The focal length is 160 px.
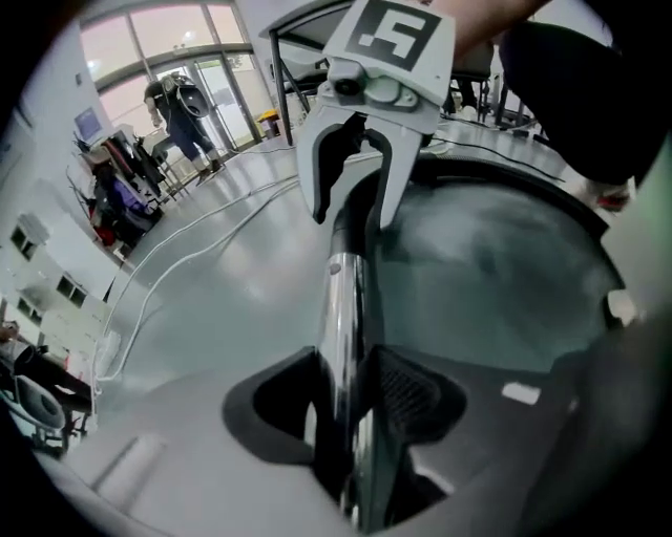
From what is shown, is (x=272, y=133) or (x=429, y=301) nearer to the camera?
(x=429, y=301)

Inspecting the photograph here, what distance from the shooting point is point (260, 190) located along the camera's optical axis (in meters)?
0.390

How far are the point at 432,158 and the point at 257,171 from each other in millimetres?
668

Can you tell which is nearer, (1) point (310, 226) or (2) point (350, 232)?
(2) point (350, 232)

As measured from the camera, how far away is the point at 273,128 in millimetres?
2959

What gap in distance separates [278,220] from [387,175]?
0.670ft

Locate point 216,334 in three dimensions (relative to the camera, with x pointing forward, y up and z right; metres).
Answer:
(0.148, -0.077, -0.142)

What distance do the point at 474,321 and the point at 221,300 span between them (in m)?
0.279

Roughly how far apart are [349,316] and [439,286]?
9.5 cm

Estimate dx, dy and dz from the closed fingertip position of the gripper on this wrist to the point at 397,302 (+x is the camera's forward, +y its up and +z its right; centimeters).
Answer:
(2.4, 2.2, 4.3)

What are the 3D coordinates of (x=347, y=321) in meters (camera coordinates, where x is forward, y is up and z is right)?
(0.098, -0.035, 0.005)

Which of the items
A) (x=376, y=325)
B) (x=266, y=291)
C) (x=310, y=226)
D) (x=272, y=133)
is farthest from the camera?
(x=272, y=133)

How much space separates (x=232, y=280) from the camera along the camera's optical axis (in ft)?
0.635

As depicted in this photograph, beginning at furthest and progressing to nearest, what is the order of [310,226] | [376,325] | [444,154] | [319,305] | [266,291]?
[444,154], [310,226], [266,291], [319,305], [376,325]

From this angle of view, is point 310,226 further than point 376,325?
Yes

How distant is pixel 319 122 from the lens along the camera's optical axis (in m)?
0.110

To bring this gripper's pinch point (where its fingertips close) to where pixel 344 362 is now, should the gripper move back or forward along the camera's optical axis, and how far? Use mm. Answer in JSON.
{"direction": "back", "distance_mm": 25}

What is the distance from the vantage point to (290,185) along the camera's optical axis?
351 millimetres

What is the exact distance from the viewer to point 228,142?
248.6cm

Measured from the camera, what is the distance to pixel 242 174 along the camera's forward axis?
2.166 feet

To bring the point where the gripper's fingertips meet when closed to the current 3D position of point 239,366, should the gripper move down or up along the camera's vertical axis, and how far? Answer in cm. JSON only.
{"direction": "down", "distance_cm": 4.2}

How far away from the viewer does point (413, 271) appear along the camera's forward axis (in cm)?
14.9

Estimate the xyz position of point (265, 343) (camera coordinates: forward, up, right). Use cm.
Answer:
(13.3, -7.2, -7.1)

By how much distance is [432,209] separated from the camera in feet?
0.659

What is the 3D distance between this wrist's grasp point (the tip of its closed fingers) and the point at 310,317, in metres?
0.048

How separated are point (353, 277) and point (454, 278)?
4.14 inches

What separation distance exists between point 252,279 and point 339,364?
157mm
